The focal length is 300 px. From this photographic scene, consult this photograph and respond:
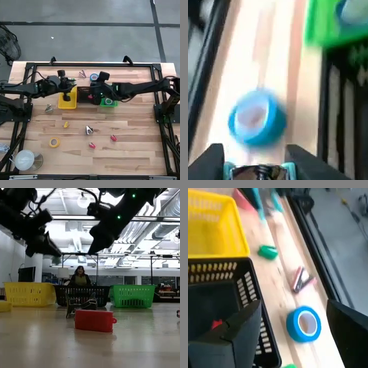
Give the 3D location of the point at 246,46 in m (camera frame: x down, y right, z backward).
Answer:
(-0.060, -0.045, -0.425)

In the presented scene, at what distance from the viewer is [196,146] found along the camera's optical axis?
0.364 metres

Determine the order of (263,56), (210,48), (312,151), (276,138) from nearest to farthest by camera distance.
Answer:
(312,151) → (276,138) → (263,56) → (210,48)

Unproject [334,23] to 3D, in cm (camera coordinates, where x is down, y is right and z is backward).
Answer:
(-6.8, 5.6, -33.1)

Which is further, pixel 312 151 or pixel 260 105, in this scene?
pixel 260 105

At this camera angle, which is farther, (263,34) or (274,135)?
(263,34)

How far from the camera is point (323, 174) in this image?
0.263 ft

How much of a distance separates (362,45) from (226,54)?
0.228m

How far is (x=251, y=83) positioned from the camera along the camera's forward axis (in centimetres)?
38.0

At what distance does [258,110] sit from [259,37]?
0.470 ft

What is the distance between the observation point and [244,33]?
446mm

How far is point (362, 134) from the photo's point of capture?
0.269 m

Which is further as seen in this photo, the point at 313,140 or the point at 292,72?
the point at 292,72

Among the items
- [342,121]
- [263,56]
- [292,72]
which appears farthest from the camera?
[263,56]

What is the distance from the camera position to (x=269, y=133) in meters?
0.298

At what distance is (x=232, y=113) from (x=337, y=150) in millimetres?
136

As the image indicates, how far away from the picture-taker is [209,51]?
44.9 cm

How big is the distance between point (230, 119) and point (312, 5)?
5.67 inches

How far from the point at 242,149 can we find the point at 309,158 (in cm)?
24.3

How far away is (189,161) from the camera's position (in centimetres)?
35.4

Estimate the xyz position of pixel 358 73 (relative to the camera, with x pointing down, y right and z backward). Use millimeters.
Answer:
(-14, 71, -287)

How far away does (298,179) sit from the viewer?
0.087 metres

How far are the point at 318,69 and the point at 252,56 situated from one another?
10.7 cm
